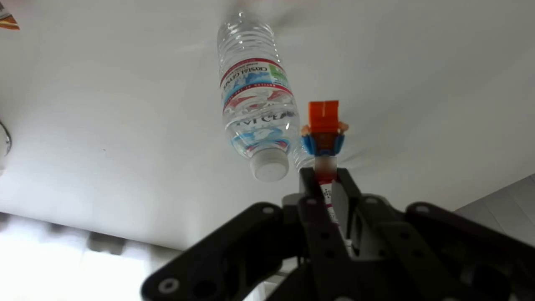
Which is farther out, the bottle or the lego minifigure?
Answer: bottle
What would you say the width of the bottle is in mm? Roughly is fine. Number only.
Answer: 58
